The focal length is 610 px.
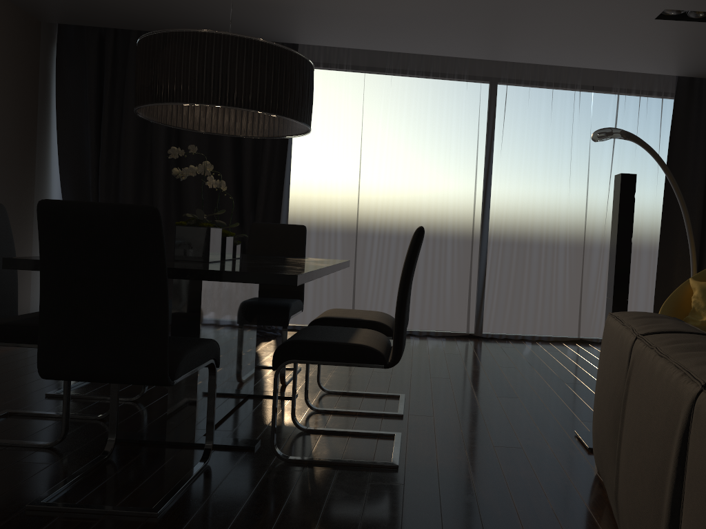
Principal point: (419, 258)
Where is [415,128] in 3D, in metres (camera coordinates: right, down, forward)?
(-0.04, -1.22, 5.69)

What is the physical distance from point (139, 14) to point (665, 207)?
15.4 feet

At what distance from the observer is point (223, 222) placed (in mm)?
2634

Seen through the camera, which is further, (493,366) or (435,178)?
(435,178)

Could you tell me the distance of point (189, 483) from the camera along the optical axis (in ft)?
7.03

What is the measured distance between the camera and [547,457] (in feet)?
8.63

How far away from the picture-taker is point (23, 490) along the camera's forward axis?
6.60 feet

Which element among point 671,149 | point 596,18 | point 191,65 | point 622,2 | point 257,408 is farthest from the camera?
point 671,149

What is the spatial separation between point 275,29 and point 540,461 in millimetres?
3838

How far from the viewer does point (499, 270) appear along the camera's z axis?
5.83 m

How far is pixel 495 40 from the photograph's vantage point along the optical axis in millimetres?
4727

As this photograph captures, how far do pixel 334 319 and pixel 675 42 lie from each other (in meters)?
3.37

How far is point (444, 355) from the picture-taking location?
4.84 m

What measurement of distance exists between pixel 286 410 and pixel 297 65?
1.69m

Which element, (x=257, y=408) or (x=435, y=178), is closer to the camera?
(x=257, y=408)

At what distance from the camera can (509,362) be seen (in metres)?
4.71

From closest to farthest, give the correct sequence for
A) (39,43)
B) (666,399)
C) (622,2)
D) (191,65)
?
(666,399) < (191,65) < (622,2) < (39,43)

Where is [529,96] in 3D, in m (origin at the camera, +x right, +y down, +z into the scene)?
(1.05, -1.55, 5.80)

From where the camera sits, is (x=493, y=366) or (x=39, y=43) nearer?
(x=493, y=366)

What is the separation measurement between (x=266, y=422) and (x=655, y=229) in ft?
14.7

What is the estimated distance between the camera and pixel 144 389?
122 inches

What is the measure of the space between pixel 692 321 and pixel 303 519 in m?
3.27

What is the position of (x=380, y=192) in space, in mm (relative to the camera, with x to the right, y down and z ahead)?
(-361, -615, 5650)
